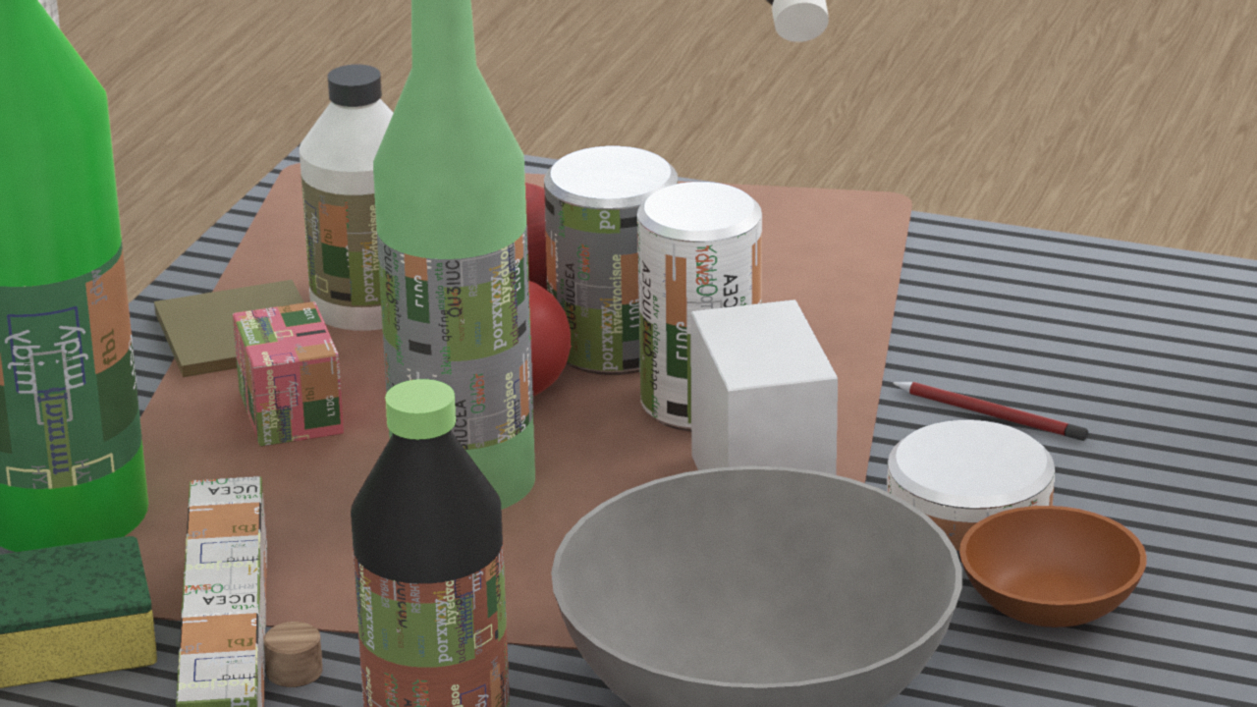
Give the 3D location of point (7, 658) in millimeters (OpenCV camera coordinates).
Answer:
(-296, 145, 1533)

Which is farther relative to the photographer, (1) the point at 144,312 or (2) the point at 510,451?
(1) the point at 144,312

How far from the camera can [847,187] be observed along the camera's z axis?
11.137 ft

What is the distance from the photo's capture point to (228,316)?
6.089ft

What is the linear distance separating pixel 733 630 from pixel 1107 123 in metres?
2.053

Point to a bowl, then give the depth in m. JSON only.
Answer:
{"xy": [756, 590], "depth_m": 1.577}

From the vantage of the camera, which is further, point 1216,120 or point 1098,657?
point 1216,120

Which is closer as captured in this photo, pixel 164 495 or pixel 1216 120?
pixel 164 495

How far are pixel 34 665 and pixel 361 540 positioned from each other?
216 mm

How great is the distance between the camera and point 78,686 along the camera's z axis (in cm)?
154.4

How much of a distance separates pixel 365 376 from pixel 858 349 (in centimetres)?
27.9

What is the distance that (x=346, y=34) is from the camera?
3.776 meters

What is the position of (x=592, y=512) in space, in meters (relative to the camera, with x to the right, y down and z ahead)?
(-0.017, 0.076, 1.544)

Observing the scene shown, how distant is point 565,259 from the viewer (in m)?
1.775

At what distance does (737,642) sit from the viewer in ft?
5.115

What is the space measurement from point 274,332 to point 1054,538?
43.9 centimetres

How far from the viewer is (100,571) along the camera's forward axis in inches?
61.54

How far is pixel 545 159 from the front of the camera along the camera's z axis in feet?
6.743
